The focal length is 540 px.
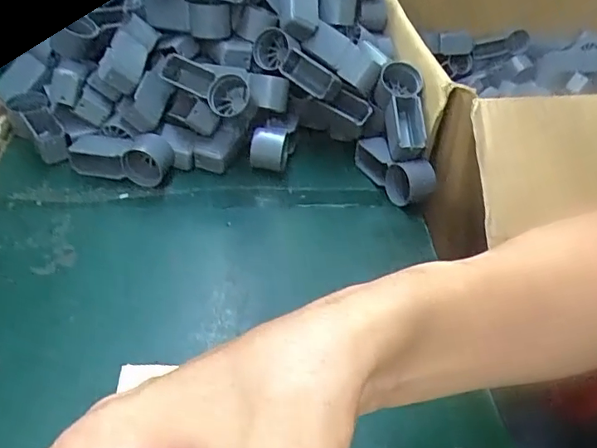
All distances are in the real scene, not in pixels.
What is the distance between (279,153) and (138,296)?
0.678 ft

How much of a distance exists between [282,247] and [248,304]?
69 mm

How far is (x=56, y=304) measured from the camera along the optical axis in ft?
1.290

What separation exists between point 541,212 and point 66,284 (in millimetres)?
388

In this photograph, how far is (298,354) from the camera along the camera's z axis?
18.0 cm

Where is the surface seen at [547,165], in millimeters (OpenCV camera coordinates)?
(208, -49, 450)

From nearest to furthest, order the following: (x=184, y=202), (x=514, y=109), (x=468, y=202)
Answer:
1. (x=514, y=109)
2. (x=184, y=202)
3. (x=468, y=202)

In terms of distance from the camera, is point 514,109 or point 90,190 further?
point 90,190

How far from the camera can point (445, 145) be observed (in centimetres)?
49.5

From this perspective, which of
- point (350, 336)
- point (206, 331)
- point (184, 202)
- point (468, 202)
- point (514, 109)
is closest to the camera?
point (350, 336)

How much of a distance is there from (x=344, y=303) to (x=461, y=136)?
0.336 meters

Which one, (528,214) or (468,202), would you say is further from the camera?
(468,202)

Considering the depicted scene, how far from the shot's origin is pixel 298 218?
48.7 cm

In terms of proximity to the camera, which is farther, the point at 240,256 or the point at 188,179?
the point at 188,179

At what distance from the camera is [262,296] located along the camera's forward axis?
0.415m

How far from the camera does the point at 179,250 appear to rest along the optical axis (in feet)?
1.466

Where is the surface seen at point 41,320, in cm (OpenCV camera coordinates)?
(-18.4, 6.9, 38.4)

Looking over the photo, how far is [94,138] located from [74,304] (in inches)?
7.44

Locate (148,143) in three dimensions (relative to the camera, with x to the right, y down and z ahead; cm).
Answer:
(-14.4, -7.7, 51.6)

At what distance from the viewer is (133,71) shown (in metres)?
0.512

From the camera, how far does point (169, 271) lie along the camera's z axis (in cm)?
42.8

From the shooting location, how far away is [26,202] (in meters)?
0.480

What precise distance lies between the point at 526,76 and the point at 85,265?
2.415 feet
